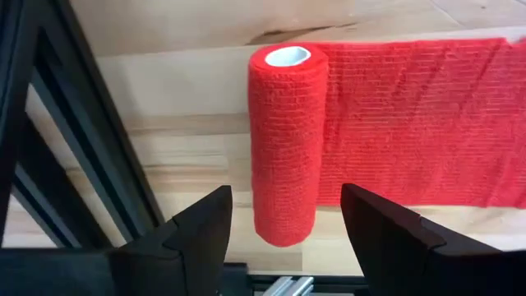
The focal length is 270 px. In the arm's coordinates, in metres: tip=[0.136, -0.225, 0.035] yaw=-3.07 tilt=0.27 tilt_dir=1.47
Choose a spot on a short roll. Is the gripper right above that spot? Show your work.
Short roll: pixel (283, 140)
Where the gripper would land: (289, 180)
Error right in the image ≈ -0.003 m
Error up in the image ≈ 0.020 m
Image right, in the arm's axes = (cos(yaw), sin(yaw)) = (cos(-3.07), sin(-3.07)) = (-0.997, -0.072)
Image up, in the arm's axes = (-sin(yaw), cos(yaw)) = (0.072, -0.997)
Move = error right × image right + error up × image up = -0.003 × (-0.997, -0.072) + 0.020 × (0.072, -0.997) = (0.004, -0.020) m
New position = tip + move = (0.136, -0.225) + (0.004, -0.020) = (0.140, -0.245) m
Distance to move = √(0.004² + (-0.020)²) = 0.02040 m
Lined up (within 0.02 m)? 0.02040 ≥ 0.02, so no
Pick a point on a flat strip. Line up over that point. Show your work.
Flat strip: pixel (411, 123)
Where the gripper would land: (289, 180)
Error right in the image ≈ 0.067 m
Error up in the image ≈ 0.008 m
Image right, in the arm's axes = (cos(yaw), sin(yaw)) = (cos(-3.07), sin(-3.07)) = (-0.997, -0.072)
Image up, in the arm's axes = (-sin(yaw), cos(yaw)) = (0.072, -0.997)
Move = error right × image right + error up × image up = 0.067 × (-0.997, -0.072) + 0.008 × (0.072, -0.997) = (-0.066, -0.013) m
New position = tip + move = (0.136, -0.225) + (-0.066, -0.013) = (0.070, -0.238) m
Distance to move = √((-0.066)² + (-0.013)²) = 0.067 m
Lined up to begin with (within 0.02 m)? 0.067 ≥ 0.02, so no
